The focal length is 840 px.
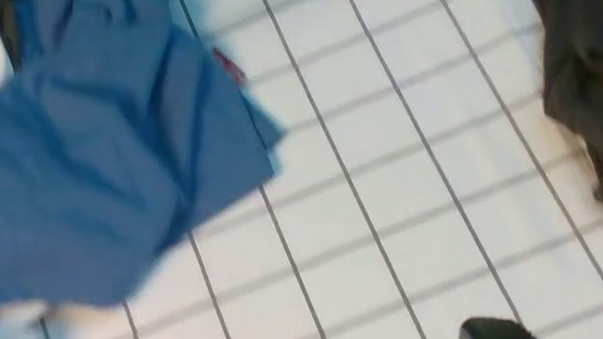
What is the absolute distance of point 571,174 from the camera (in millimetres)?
475

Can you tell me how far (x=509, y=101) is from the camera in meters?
0.49

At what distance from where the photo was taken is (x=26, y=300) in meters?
0.44

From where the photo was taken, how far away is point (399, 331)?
45.5 centimetres

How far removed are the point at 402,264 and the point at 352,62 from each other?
0.13 meters

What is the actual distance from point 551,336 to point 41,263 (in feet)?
0.88

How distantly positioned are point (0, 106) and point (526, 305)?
306 mm

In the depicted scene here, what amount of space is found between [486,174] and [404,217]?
52 millimetres

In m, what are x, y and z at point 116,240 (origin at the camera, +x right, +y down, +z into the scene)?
(-0.101, 0.039, 0.452)

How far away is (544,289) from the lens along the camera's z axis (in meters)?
0.45

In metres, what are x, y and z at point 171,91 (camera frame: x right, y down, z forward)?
(-0.076, -0.046, 0.491)

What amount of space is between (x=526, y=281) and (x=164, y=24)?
0.825 feet

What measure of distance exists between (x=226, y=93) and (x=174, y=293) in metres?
0.12

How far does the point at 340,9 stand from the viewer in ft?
1.74

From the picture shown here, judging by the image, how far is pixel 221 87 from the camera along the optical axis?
50.3 centimetres

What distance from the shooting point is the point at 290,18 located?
0.53 m

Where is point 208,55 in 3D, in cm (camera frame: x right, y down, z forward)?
(-5.7, -7.0, 51.2)

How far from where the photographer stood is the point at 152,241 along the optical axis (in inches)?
18.04
